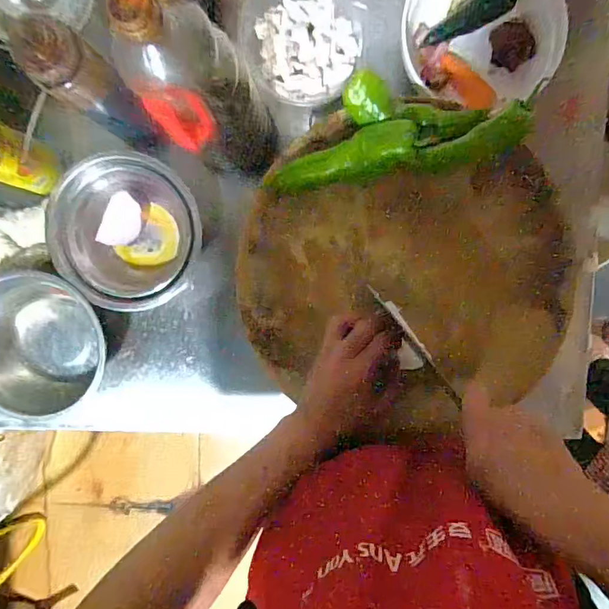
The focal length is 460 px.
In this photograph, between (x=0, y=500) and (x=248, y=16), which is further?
(x=0, y=500)

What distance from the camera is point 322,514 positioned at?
42.9cm

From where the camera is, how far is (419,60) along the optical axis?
1.954 feet

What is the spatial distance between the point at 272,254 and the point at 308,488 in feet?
0.867

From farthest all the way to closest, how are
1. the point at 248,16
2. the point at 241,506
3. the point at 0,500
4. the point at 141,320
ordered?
the point at 0,500 > the point at 141,320 > the point at 248,16 > the point at 241,506

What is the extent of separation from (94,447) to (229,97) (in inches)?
60.45

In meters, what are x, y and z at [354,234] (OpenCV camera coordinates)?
(0.061, -0.080, 0.539)

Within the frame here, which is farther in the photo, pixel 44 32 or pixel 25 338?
pixel 25 338

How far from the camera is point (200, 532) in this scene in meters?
0.414

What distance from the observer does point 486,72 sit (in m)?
0.592

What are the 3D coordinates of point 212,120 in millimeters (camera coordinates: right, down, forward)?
(-88, -181, 493)

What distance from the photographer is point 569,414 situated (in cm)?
59.7

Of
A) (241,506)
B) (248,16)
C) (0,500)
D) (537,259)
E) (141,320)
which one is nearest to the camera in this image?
(241,506)

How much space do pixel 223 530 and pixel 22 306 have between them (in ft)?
1.459

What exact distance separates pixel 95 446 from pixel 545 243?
163.7 centimetres

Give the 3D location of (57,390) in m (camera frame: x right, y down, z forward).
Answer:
(-0.350, 0.127, 0.697)

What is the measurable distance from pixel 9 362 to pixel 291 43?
550 mm

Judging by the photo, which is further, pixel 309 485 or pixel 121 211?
pixel 121 211

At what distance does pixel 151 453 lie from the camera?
1.697 metres

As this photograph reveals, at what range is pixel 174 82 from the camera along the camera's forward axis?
424 mm

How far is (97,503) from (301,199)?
1612mm

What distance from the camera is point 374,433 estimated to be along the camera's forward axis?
0.464 metres

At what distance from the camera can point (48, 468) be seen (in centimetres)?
163.6
